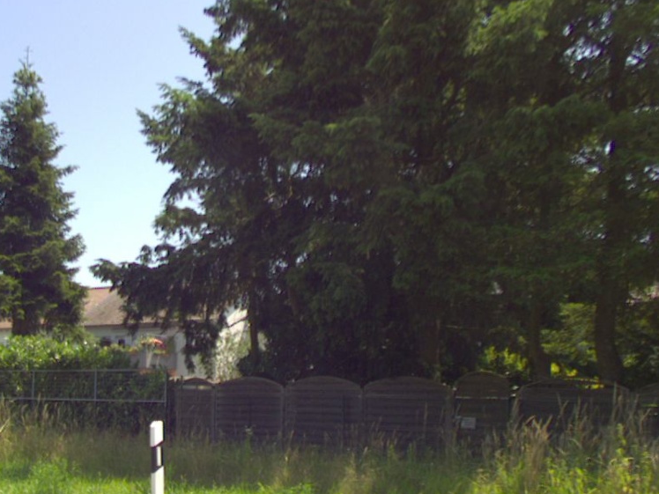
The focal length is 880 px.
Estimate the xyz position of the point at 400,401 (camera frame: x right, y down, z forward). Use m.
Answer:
(1.39, 3.06, 18.39)

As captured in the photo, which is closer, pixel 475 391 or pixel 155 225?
pixel 475 391

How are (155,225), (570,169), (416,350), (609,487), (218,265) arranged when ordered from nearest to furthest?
(609,487), (570,169), (218,265), (416,350), (155,225)

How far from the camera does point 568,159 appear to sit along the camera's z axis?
13515mm

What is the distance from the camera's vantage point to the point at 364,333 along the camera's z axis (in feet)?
54.1

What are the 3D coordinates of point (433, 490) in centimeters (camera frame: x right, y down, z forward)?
(120, 276, 1056)

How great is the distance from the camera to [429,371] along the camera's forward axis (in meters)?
18.2

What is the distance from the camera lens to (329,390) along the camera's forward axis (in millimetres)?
19167

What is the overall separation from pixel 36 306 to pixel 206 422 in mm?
10419

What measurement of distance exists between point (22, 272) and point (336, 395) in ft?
47.2

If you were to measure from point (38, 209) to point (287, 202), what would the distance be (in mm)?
13214

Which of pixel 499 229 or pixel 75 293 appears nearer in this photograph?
pixel 499 229

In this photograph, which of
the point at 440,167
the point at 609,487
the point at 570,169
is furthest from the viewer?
the point at 440,167

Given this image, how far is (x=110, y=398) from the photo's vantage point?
72.6ft

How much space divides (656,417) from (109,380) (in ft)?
40.7

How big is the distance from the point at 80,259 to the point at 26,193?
296 cm

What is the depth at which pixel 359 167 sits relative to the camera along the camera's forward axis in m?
14.3

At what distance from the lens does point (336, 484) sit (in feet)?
36.4

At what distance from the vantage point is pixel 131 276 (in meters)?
18.8

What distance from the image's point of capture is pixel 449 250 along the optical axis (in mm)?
14087

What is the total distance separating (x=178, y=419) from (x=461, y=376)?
258 inches

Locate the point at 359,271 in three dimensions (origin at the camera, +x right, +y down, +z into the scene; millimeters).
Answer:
(466, 414, 15247)

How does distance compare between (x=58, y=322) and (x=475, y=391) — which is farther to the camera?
(x=58, y=322)
